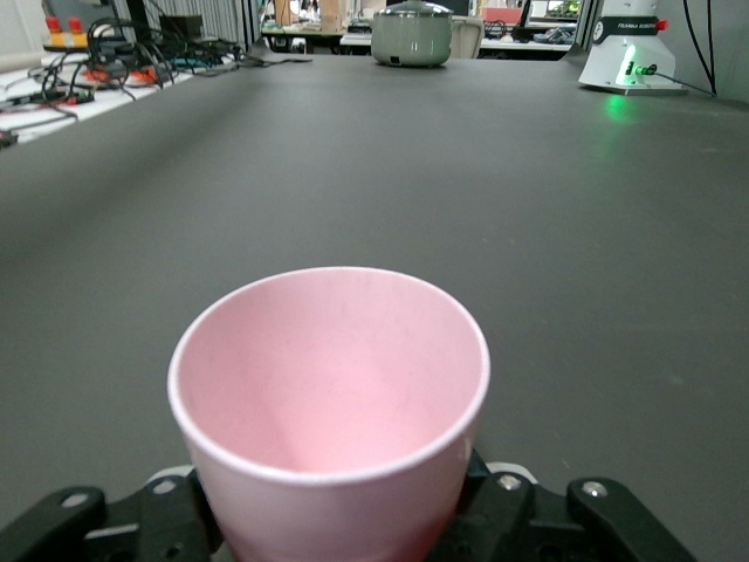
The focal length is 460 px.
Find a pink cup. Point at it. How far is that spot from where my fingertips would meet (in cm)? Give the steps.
Where the fingertips would meet: pixel (349, 457), depth: about 16.4 cm
Pink cup: pixel (329, 386), depth: about 15.2 cm
Ahead = object depth - fingertip depth = 15.2 - 16.4 = -1.2 cm
Right of the fingertips: about -0.6 cm
Down from the fingertips: about -2.9 cm
Straight-line distance = sqrt(ahead^2 + right^2 + down^2) = sqrt((-1.2)^2 + (-0.6)^2 + (-2.9)^2) = 3.2 cm
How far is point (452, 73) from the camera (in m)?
1.259
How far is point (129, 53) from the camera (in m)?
1.174
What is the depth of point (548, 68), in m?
1.418
